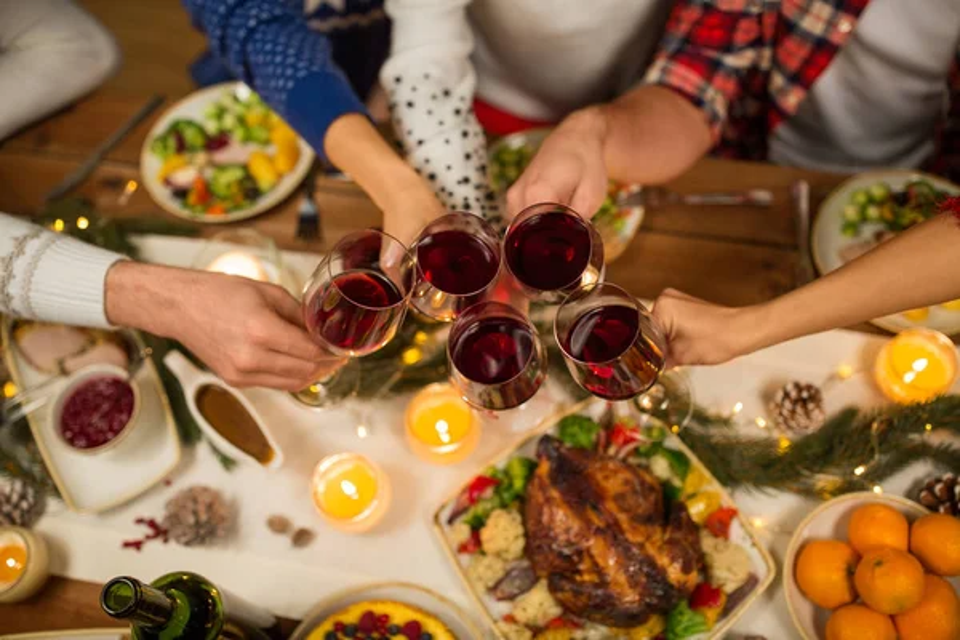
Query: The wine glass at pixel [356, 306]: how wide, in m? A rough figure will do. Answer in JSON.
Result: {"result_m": 0.1}
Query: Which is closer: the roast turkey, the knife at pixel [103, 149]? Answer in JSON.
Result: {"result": "roast turkey"}
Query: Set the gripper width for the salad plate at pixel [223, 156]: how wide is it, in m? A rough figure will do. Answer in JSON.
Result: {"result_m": 0.2}
